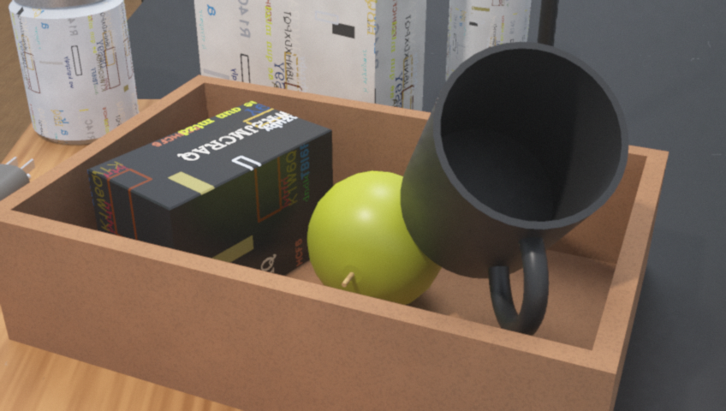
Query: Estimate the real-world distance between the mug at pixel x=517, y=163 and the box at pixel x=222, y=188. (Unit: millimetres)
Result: 150
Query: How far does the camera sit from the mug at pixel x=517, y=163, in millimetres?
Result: 443
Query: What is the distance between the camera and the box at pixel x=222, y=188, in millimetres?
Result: 437
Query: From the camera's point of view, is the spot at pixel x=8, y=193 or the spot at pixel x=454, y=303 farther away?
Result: spot at pixel x=8, y=193
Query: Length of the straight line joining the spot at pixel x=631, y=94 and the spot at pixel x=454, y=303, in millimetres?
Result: 356
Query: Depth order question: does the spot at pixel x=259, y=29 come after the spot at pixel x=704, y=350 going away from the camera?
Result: yes
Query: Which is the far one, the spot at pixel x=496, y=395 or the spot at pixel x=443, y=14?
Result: spot at pixel x=443, y=14
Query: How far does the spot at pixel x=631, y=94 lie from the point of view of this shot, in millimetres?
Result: 748
